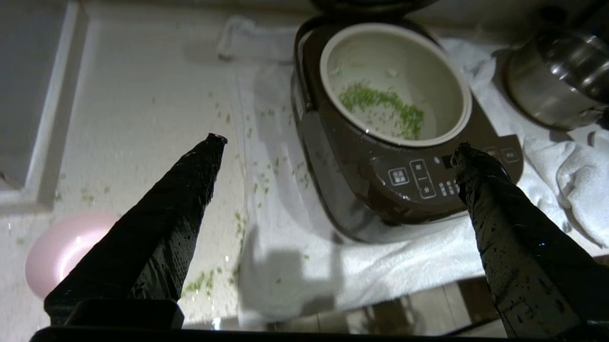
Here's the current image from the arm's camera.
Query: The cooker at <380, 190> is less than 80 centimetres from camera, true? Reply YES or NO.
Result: YES
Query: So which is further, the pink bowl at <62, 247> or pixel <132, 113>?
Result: pixel <132, 113>
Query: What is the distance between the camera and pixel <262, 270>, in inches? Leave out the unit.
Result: 18.4
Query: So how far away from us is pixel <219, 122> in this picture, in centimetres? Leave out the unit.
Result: 57.1
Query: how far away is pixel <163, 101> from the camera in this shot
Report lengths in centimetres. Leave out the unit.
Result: 56.8
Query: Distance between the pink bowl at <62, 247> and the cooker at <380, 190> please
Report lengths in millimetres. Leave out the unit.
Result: 420
